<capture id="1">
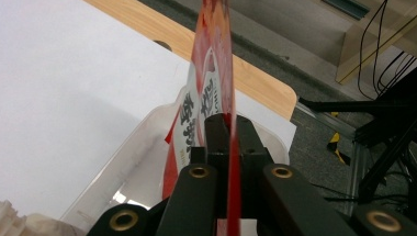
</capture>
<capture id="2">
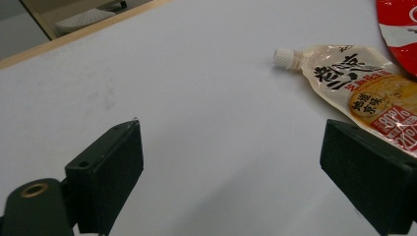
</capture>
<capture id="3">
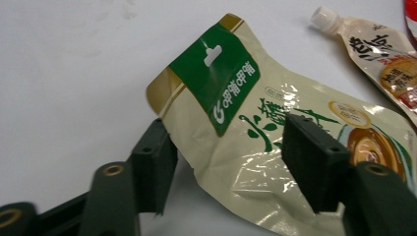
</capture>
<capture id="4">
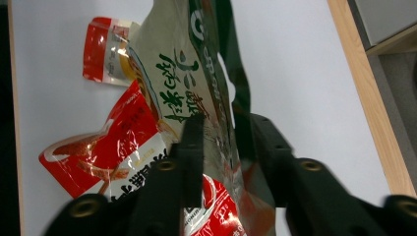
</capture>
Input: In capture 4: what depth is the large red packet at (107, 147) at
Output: 221 millimeters
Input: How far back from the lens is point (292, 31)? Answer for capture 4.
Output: 368 millimeters
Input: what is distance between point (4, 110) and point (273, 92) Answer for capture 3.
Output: 174 millimeters
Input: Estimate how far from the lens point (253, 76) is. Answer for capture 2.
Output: 227 millimeters
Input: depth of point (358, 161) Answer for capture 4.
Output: 344 millimeters
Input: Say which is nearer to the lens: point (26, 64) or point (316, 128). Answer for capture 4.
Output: point (26, 64)
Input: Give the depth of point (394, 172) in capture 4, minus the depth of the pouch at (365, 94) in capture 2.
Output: 215 millimeters
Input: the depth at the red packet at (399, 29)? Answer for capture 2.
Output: 242 millimeters
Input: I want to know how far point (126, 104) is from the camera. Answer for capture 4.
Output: 240 millimeters
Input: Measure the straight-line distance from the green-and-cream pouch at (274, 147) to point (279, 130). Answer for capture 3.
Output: 16 millimeters
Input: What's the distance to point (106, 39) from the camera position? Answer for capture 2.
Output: 320 millimeters
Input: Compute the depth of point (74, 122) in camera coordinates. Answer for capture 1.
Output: 281 millimeters
